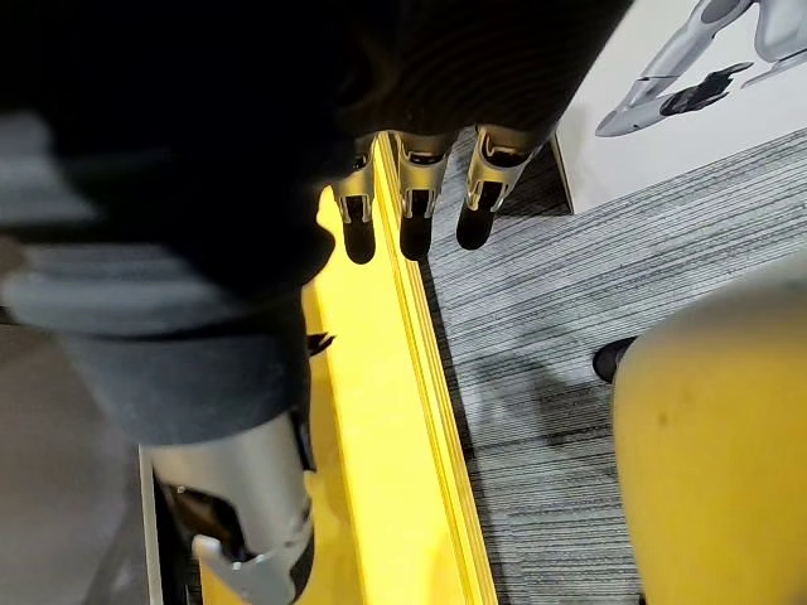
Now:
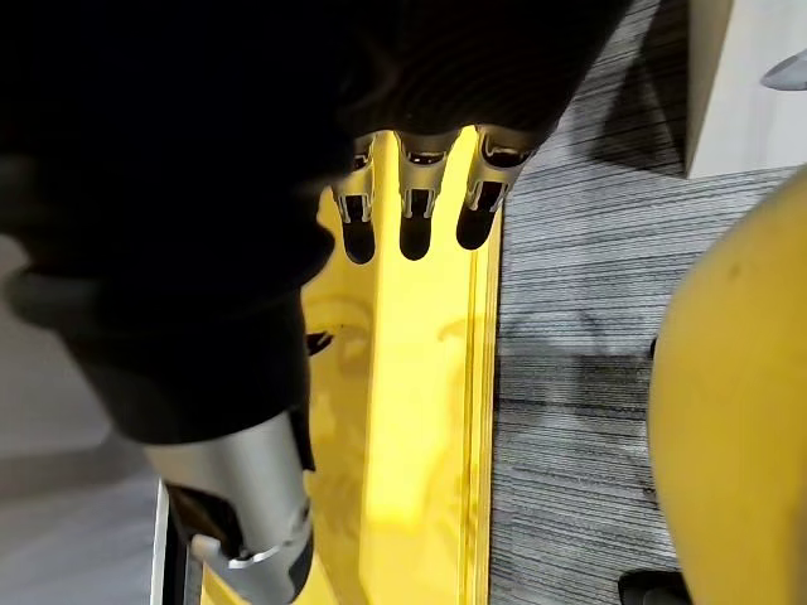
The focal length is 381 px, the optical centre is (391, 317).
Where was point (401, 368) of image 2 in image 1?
[369, 447]
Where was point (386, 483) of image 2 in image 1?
[381, 571]
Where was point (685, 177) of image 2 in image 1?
[573, 212]
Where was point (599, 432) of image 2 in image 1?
[576, 458]
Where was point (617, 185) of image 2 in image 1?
[520, 231]
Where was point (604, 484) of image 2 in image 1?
[595, 508]
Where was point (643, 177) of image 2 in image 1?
[539, 220]
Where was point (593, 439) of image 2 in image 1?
[572, 465]
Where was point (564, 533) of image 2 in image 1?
[574, 570]
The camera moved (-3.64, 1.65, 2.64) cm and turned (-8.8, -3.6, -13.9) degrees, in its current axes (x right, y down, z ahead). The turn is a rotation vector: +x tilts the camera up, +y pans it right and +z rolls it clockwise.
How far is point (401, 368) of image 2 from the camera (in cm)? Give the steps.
In image 1: (369, 447)
Lens distortion: small
Corrected for the turn = (369, 447) rotated by (8.8, 3.6, 13.9) degrees = (371, 379)
Shift in x = 371 − 401 = -30 px
Pixels from centre = 371 − 391 = -20 px
Depth = (focal length × move right − pixels from centre × move ahead) ÷ shift = (381 × (-3.64) − (-20) × 2.64) ÷ (-30) = (-1386.84 − (-52.8)) ÷ (-30) = -1334.04 ÷ (-30) = 44.5 cm
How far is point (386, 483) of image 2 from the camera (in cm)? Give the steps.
In image 1: (381, 571)
Lens distortion: small
Corrected for the turn = (381, 571) rotated by (8.8, 3.6, 13.9) degrees = (356, 487)
Shift in x = 356 − 386 = -30 px
Pixels from centre = 356 − 391 = -35 px
Depth = (focal length × move right − pixels from centre × move ahead) ÷ shift = (381 × (-3.64) − (-35) × 2.64) ÷ (-30) = (-1386.84 − (-92.4)) ÷ (-30) = -1294.44 ÷ (-30) = 43.1 cm
